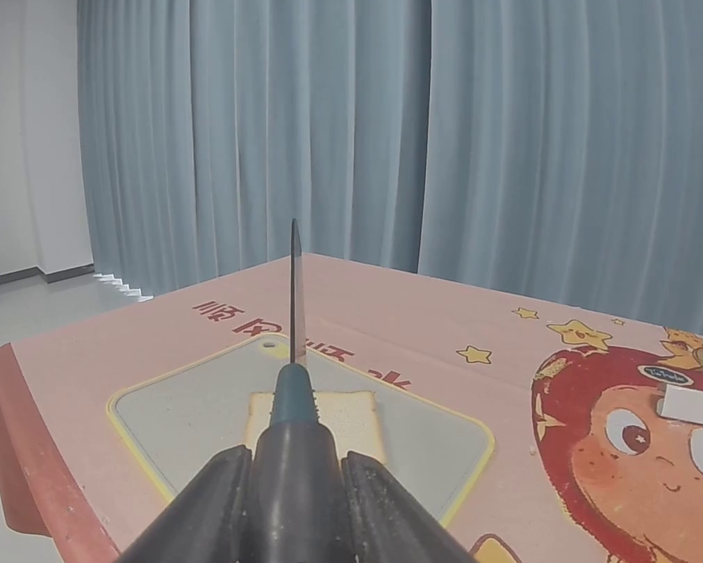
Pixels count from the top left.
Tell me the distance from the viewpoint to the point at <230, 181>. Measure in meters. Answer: 1.568 m.
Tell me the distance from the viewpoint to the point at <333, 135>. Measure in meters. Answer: 1.230 m.
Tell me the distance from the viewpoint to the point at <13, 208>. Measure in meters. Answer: 2.333 m.
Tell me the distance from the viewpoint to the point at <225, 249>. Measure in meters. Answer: 1.700 m.
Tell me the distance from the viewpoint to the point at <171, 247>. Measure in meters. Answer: 1.970 m.
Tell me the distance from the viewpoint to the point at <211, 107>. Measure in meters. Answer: 1.508 m.
